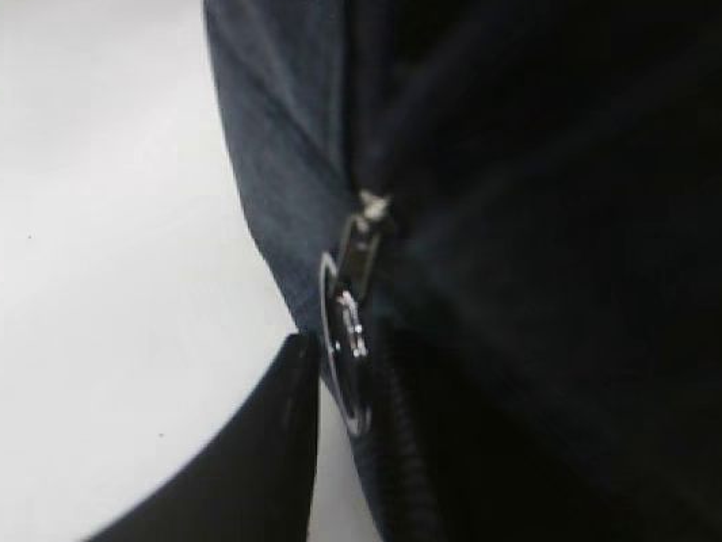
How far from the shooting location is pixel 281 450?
0.081 meters

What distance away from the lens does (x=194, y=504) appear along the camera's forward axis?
0.070m

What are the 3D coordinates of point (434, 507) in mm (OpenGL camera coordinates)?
(8, -24, -70)

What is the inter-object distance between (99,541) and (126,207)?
153mm

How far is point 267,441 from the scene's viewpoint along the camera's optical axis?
0.272ft

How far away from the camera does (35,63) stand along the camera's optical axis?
0.227 m

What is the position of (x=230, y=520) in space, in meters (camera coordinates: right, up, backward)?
(-0.013, -0.024, -0.067)

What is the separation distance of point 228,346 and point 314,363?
84mm

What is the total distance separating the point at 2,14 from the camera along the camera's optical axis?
23.8 centimetres

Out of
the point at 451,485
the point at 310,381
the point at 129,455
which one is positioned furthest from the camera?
the point at 129,455

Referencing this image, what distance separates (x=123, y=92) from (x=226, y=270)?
78 mm

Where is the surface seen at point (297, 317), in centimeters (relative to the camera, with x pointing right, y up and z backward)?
(-1.7, -1.2, -17.8)

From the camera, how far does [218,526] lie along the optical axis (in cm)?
6.6

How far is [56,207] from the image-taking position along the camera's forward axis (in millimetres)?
202

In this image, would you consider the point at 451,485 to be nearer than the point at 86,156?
Yes

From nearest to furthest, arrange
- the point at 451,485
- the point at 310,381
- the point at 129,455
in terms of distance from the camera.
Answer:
the point at 451,485
the point at 310,381
the point at 129,455

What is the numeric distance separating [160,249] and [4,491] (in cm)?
7.2

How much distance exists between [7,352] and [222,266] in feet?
0.201

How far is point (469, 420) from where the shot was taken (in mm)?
88

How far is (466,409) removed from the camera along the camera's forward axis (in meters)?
0.091

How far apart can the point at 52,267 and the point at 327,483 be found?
101 mm

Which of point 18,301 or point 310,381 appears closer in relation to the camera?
point 310,381

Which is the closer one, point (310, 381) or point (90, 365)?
point (310, 381)
